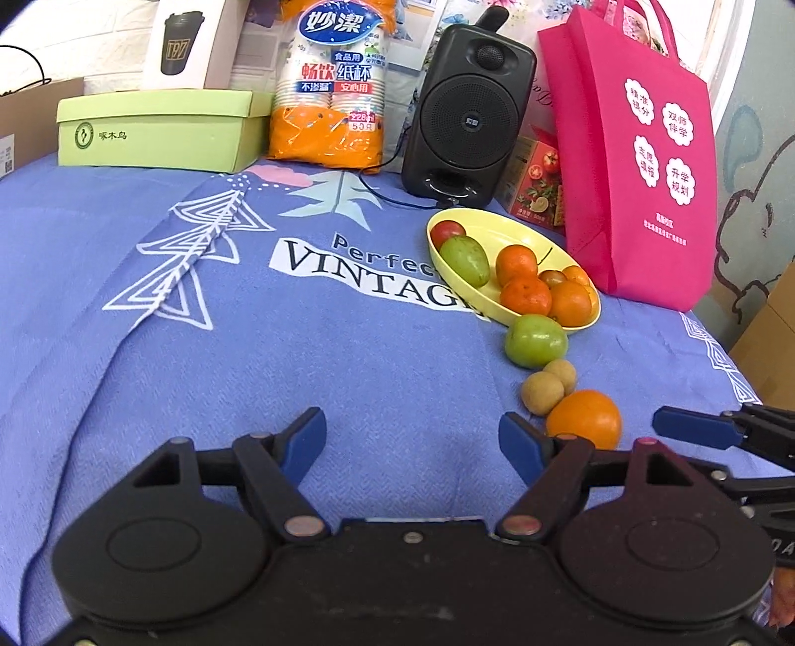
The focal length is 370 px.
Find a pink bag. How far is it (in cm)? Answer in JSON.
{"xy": [633, 120], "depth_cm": 37.1}
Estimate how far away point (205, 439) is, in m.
0.133
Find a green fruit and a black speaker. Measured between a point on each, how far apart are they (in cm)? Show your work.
Green fruit: pixel (462, 252), depth ≈ 28.7 cm
Black speaker: pixel (478, 81), depth ≈ 35.3 cm
Offset in the image plane ≈ 22.6 cm
Depth offset = 35.3 - 28.7 = 6.6 cm
Distance = √(offset in the image plane² + depth offset²) = √(22.6² + 6.6²) = 23.5 cm
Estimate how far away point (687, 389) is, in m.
0.296
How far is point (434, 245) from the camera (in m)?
0.317
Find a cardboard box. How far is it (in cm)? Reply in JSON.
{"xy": [216, 131], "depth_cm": 31.1}
